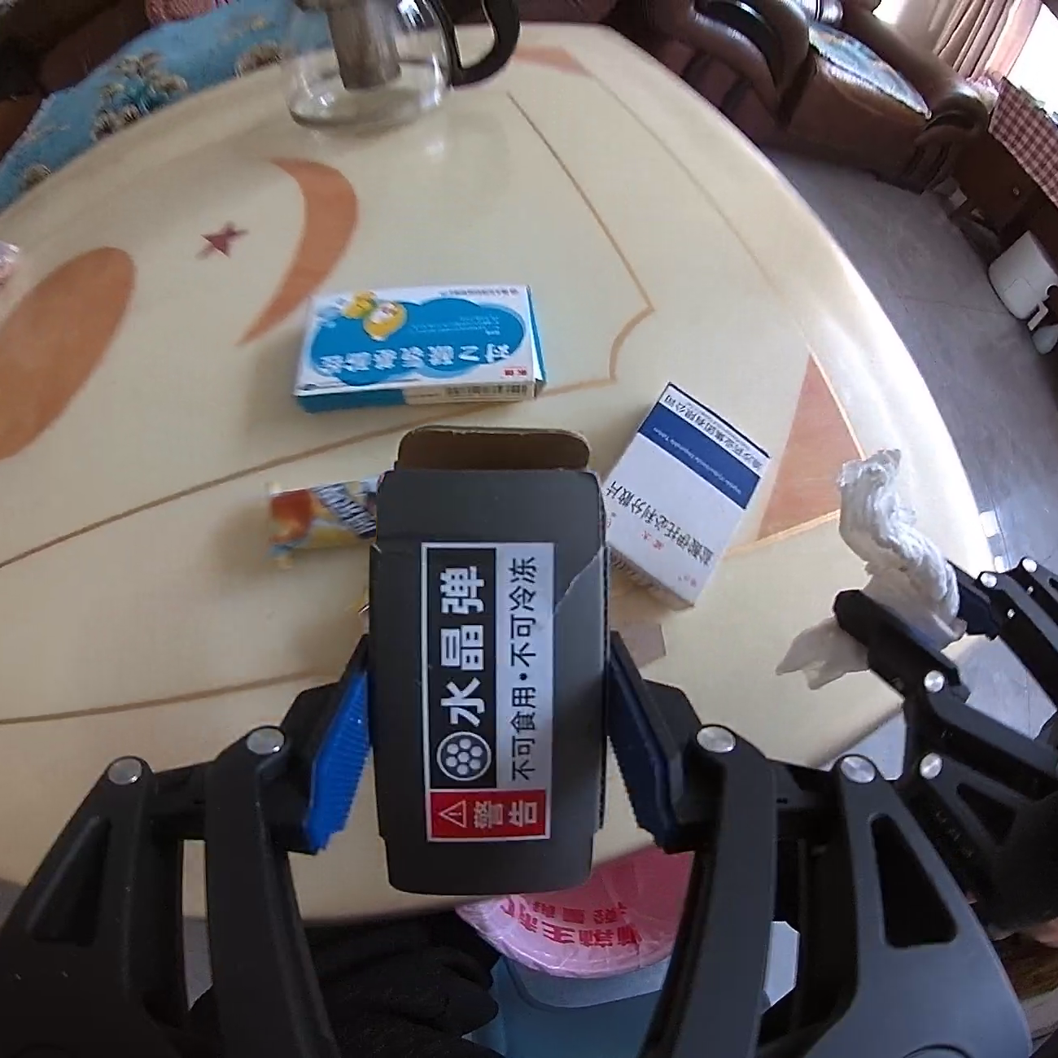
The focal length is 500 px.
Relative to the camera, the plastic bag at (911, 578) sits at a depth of 5 inches.
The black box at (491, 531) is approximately 2 inches in width.
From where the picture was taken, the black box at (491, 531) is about 4 inches away.
